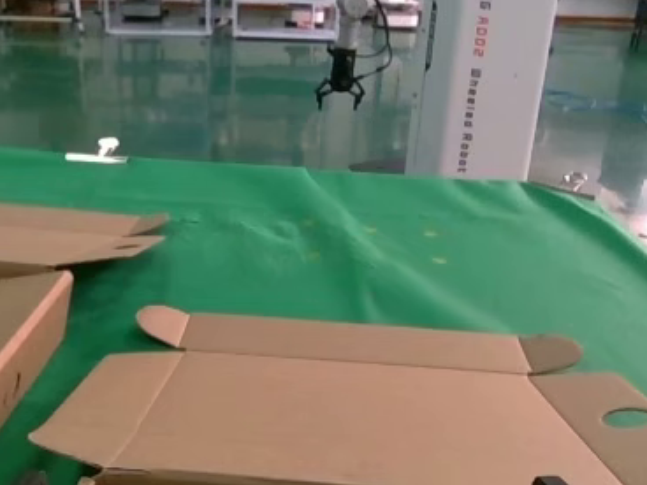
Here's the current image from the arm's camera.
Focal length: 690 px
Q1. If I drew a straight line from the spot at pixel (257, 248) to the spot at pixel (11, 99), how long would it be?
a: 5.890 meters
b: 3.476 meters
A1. b: 3.476 meters

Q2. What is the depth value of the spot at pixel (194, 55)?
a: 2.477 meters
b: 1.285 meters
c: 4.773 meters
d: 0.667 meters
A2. c: 4.773 meters

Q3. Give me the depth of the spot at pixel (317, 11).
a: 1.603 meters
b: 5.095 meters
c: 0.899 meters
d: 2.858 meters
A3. b: 5.095 meters

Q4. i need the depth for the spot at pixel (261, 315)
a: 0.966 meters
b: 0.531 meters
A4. b: 0.531 meters

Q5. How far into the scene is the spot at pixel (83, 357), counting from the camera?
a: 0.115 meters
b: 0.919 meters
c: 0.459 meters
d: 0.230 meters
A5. c: 0.459 meters

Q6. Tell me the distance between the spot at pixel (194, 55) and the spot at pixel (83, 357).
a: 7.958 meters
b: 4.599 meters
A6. b: 4.599 meters

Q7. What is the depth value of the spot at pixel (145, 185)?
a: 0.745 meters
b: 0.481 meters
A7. a: 0.745 meters

